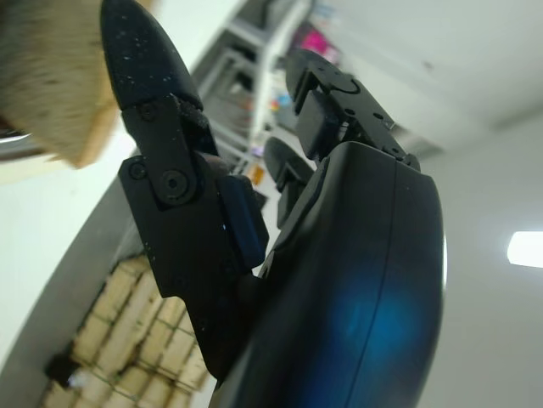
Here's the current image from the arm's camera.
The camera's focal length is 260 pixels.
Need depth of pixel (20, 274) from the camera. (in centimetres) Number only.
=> 45.8
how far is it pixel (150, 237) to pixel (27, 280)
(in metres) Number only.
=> 0.613
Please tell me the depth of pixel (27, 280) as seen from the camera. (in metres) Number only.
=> 0.488
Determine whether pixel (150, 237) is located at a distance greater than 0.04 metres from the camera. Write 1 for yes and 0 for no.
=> 1
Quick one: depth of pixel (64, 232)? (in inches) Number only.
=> 20.1
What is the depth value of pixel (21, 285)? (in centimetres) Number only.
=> 47.8
